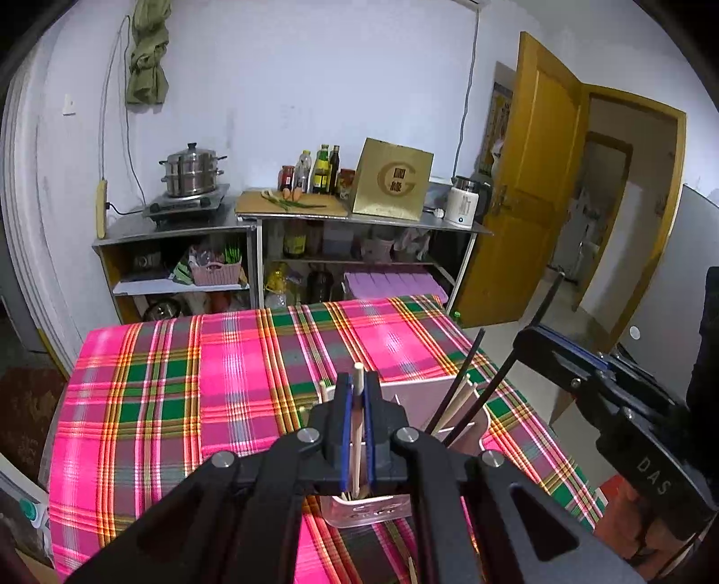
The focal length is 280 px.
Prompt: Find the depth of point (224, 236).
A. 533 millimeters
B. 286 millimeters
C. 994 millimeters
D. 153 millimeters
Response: C. 994 millimeters

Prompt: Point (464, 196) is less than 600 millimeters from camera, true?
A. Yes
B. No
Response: B. No

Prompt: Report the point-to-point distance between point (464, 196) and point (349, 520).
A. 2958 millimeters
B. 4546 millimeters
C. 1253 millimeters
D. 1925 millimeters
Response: C. 1253 millimeters

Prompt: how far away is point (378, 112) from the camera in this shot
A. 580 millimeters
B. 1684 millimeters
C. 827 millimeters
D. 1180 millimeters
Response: D. 1180 millimeters

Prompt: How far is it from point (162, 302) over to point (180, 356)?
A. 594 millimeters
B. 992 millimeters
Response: B. 992 millimeters

